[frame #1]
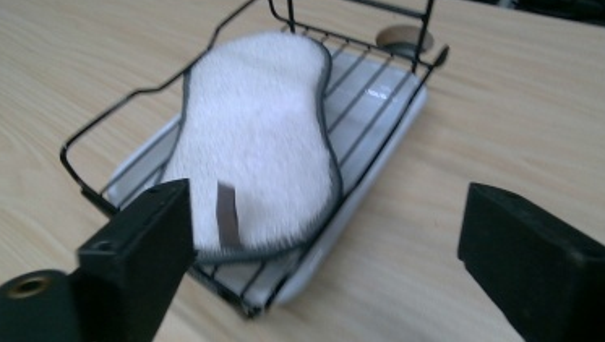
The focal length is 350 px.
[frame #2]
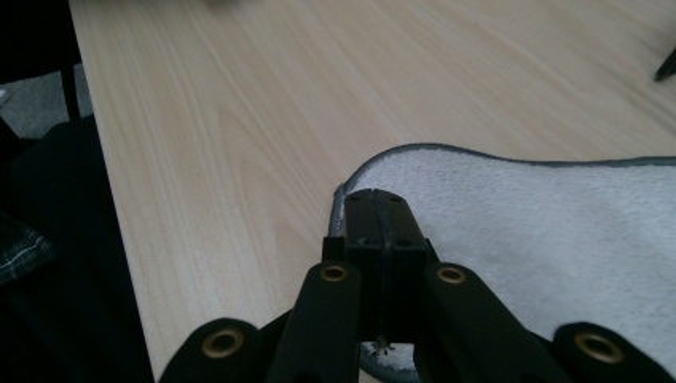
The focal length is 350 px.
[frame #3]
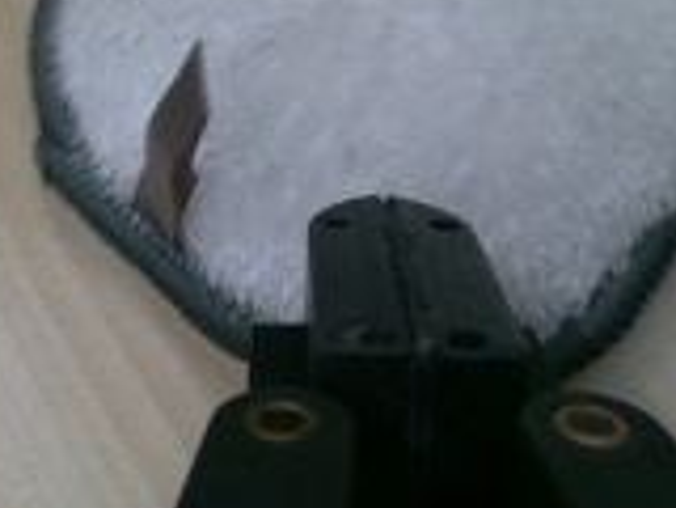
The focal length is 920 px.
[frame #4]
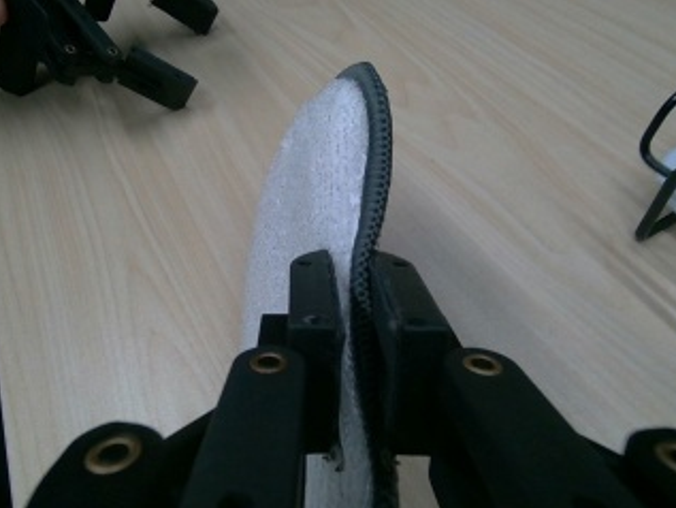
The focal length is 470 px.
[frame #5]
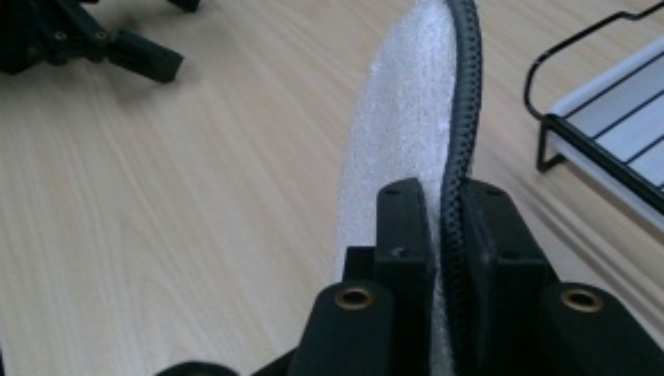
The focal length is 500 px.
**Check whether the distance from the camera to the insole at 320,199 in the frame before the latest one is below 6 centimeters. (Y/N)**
N.

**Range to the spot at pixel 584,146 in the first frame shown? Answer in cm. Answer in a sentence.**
In camera coordinates, the spot at pixel 584,146 in the first frame shown has a depth of 23.2 centimeters.

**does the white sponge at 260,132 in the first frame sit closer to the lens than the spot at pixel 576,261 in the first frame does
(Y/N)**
N.

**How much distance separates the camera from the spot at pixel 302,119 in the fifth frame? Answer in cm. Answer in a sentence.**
The camera sees the spot at pixel 302,119 in the fifth frame at a depth of 30.0 centimeters.

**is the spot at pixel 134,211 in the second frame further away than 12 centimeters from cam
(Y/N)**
Y.

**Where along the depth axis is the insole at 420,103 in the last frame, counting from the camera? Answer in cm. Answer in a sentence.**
From where the picture was taken, the insole at 420,103 in the last frame is about 12.3 centimeters away.

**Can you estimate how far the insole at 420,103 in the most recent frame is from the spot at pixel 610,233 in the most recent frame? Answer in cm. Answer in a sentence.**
The straight-line distance between the spot at pixel 610,233 in the most recent frame and the insole at 420,103 in the most recent frame is 14.6 centimeters.

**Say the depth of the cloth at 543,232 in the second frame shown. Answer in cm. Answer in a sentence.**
From the lens, the cloth at 543,232 in the second frame shown is about 14.0 centimeters away.

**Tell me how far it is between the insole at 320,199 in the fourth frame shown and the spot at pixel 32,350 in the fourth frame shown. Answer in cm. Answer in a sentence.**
The real-world distance between the insole at 320,199 in the fourth frame shown and the spot at pixel 32,350 in the fourth frame shown is approximately 15.9 centimeters.

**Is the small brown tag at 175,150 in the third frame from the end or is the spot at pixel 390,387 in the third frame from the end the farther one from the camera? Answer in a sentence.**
Between the small brown tag at 175,150 in the third frame from the end and the spot at pixel 390,387 in the third frame from the end, the greater distance from the camera belongs to the small brown tag at 175,150 in the third frame from the end.

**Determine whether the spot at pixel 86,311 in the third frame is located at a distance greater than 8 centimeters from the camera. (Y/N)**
Y.

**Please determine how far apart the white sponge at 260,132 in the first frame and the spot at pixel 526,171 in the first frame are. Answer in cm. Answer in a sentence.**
The white sponge at 260,132 in the first frame and the spot at pixel 526,171 in the first frame sit about 16.9 centimeters from each other.

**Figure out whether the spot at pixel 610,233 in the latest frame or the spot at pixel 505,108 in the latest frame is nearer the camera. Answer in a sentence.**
Weighing the spot at pixel 505,108 in the latest frame against the spot at pixel 610,233 in the latest frame for camera distance, the nearer is the spot at pixel 610,233 in the latest frame.

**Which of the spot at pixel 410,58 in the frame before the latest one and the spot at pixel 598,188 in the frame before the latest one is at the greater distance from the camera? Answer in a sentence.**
In terms of distance to the camera, between the spot at pixel 410,58 in the frame before the latest one and the spot at pixel 598,188 in the frame before the latest one the larger belongs to the spot at pixel 410,58 in the frame before the latest one.

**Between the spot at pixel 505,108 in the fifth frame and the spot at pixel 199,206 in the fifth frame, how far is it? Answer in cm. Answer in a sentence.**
As the crow flies, the spot at pixel 199,206 in the fifth frame to the spot at pixel 505,108 in the fifth frame is 17.8 centimeters.

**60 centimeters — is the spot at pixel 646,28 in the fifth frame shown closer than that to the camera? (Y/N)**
Y.

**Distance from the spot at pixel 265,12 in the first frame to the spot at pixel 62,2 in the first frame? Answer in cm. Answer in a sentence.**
A string stretched from the spot at pixel 62,2 in the first frame to the spot at pixel 265,12 in the first frame would measure 25.1 centimeters.

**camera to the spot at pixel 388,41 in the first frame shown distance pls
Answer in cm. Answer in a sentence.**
The camera is separated from the spot at pixel 388,41 in the first frame shown by 33.1 centimeters.

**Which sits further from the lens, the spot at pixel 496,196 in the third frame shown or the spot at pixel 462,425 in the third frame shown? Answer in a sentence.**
As for the spot at pixel 462,425 in the third frame shown and the spot at pixel 496,196 in the third frame shown, the farther away is the spot at pixel 496,196 in the third frame shown.

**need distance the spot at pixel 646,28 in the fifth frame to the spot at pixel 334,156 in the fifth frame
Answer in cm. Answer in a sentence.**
The segment joining the spot at pixel 646,28 in the fifth frame and the spot at pixel 334,156 in the fifth frame has a length of 21.0 centimeters.

